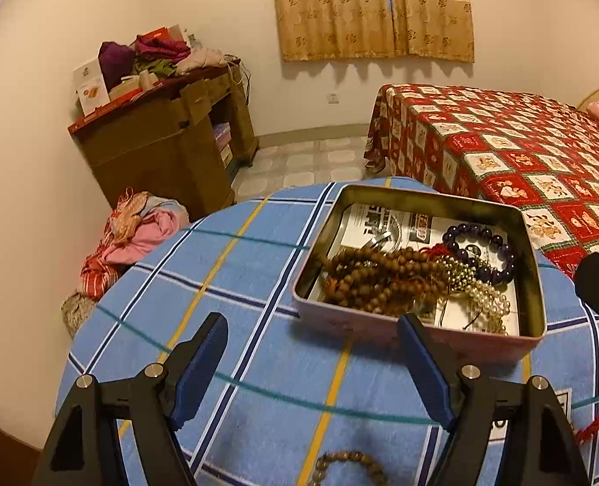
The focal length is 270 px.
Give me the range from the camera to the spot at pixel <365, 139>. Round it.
197 centimetres
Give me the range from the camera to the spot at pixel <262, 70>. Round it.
171 centimetres
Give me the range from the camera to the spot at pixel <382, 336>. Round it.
18 centimetres
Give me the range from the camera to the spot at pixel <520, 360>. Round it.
15 centimetres
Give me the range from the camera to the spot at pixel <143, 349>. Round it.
22 centimetres
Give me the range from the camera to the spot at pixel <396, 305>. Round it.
20 centimetres
